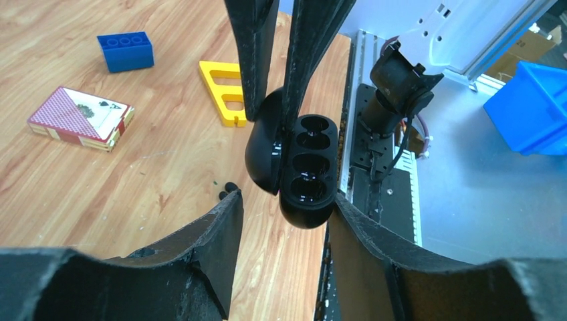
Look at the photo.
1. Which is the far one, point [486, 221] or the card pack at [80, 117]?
Point [486, 221] is the more distant one.
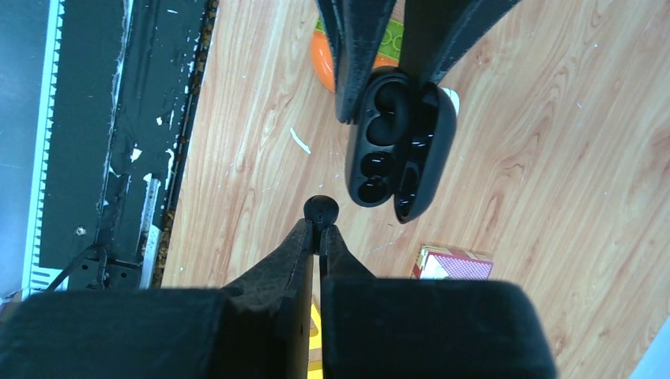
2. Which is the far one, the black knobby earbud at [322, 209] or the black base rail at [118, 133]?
The black base rail is the more distant one.
